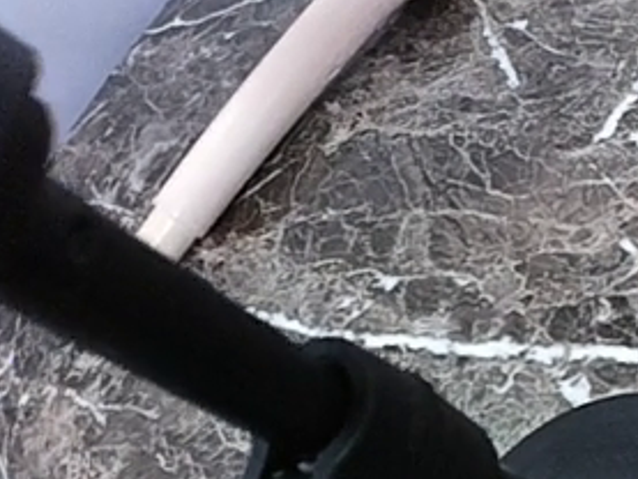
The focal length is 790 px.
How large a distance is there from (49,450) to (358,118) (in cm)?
22.4

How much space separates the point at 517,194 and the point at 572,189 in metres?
0.022

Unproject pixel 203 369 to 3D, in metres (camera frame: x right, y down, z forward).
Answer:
(-0.012, 0.013, 0.079)

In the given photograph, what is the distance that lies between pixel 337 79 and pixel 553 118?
0.442ft

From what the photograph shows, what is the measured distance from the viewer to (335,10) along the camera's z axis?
0.378m

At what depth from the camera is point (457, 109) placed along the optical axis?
0.338 metres

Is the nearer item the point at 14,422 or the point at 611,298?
the point at 611,298

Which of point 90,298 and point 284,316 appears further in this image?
point 284,316

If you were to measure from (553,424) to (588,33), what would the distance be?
185 mm

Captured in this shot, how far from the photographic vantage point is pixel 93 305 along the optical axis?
7.0 centimetres

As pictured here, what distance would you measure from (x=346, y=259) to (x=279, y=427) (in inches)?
9.40

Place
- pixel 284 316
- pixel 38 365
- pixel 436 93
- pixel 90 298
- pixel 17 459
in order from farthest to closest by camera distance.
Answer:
pixel 38 365 → pixel 17 459 → pixel 436 93 → pixel 284 316 → pixel 90 298

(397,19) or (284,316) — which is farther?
(397,19)

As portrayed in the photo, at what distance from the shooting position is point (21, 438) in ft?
1.313

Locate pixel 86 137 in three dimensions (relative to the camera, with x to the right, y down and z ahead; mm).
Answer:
(-168, -76, 555)

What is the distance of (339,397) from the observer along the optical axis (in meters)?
0.091

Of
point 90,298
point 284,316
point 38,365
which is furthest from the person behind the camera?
point 38,365

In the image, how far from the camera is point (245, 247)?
0.369 m

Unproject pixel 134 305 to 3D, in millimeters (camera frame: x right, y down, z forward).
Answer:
(-17, 6, 73)

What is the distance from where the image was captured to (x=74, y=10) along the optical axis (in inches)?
24.00

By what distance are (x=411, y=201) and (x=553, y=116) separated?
0.221 feet

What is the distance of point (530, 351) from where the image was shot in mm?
250

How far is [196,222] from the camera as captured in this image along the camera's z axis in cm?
37.7
